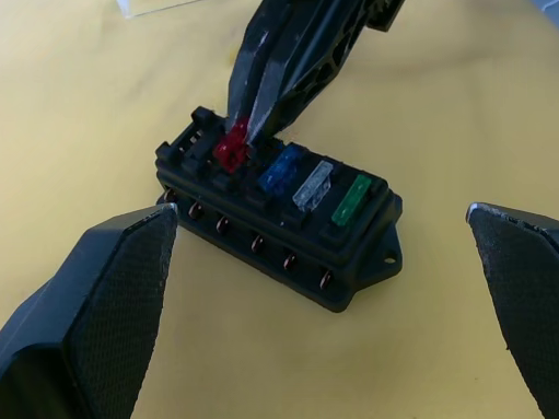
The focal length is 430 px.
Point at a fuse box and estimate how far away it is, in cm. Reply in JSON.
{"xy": [310, 219], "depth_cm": 14.1}
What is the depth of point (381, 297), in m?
0.16
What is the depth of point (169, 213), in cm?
10.0
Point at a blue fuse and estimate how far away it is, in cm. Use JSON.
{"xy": [276, 178], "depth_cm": 14.5}
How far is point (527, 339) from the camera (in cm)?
8.1
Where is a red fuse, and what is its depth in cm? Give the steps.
Location: (232, 150)
Edge pixels: (226, 134), (247, 153)
Size in the image = √((247 - 226)² + (153 - 134)²) = 28 px
True size ≈ 1.0 cm
Distance = focal length · true size / size in the image = 430 · 1.0 / 28 = 15.4 cm
